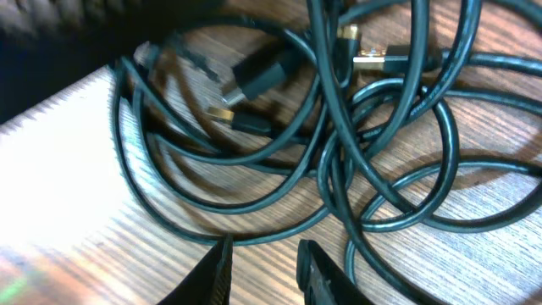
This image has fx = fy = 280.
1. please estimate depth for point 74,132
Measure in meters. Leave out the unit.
0.166
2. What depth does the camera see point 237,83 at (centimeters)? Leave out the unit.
12.8
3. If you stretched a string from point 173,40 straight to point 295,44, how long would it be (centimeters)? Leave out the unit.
6.6
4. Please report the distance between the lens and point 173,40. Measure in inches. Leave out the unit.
5.5
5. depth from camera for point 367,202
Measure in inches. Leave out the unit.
5.5
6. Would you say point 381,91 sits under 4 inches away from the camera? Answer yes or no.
no
